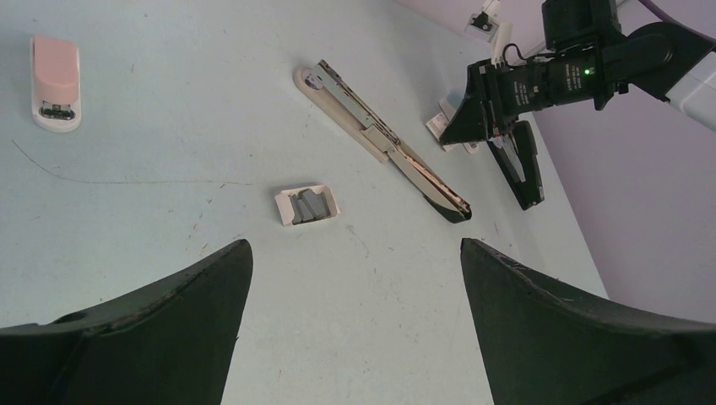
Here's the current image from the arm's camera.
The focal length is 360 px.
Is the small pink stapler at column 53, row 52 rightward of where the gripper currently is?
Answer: no
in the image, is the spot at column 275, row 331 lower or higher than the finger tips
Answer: lower
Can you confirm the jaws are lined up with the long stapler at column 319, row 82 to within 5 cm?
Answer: no
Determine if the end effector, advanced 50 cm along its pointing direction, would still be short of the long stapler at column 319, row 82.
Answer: no
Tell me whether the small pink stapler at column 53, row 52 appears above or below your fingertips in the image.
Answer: above
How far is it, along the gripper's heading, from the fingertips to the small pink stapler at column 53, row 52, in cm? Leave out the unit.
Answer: 16
